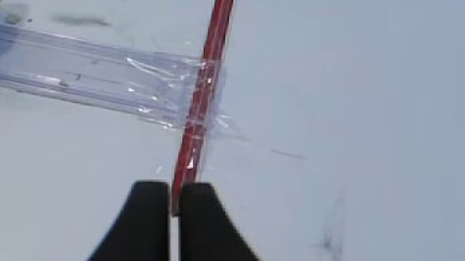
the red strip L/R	right
